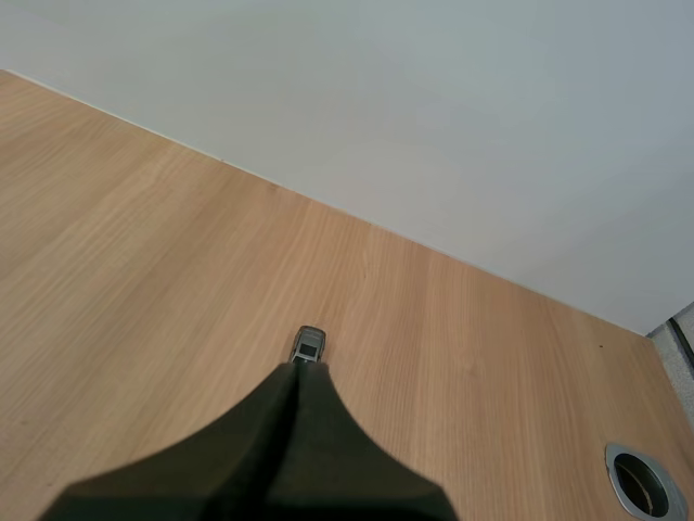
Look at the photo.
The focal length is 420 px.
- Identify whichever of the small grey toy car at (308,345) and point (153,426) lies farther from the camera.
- The small grey toy car at (308,345).
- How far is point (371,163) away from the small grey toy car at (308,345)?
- 9.1 inches.
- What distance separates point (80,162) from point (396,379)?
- 15.3 inches.
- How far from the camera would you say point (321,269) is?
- 17.5 inches.
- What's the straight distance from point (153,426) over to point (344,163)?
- 13.0 inches.
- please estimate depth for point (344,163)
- 19.2 inches.
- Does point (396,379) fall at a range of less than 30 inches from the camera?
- Yes.
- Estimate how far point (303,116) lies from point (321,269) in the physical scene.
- 6.7 inches.
